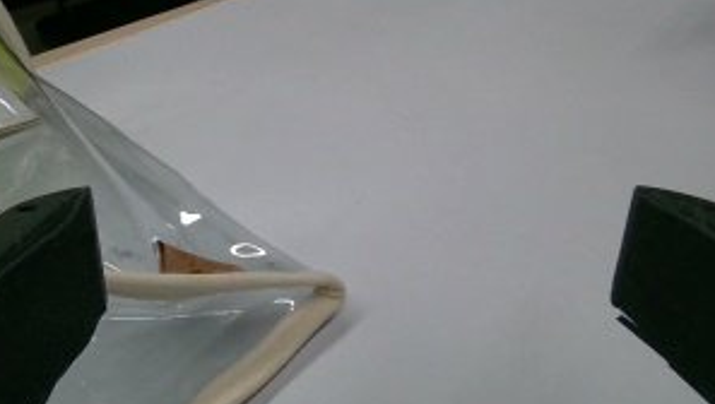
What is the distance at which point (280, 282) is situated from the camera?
0.16 meters

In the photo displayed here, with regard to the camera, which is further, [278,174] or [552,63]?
[552,63]

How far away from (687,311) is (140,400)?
13.7 cm

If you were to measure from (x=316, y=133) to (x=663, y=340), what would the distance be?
8.26 inches

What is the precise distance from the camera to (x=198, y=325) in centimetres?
17.1

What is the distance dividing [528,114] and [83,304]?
25.2cm

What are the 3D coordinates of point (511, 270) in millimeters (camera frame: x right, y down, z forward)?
(55, 25, 191)

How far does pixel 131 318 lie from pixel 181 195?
0.07 metres

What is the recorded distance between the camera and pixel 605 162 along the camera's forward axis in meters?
0.25

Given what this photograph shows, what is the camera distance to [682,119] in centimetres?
27.6

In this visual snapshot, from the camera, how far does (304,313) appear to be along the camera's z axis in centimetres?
17.1

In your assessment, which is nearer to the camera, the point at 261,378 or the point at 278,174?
the point at 261,378

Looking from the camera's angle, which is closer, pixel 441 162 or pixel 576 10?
pixel 441 162

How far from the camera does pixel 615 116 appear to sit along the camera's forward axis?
0.917 feet

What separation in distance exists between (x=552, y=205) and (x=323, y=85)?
0.16 meters

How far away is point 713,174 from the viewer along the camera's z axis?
23.6 cm

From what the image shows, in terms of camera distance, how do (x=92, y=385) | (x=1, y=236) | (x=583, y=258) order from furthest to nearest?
(x=583, y=258), (x=92, y=385), (x=1, y=236)

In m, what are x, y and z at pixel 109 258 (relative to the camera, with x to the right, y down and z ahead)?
(-0.096, 0.022, 0.196)

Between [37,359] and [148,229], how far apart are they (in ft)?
0.49

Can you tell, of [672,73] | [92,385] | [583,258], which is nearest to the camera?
[92,385]

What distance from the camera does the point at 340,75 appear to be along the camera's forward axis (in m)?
0.33

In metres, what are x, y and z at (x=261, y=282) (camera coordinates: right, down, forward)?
(-0.029, 0.024, 0.156)

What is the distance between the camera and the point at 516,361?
0.16 meters
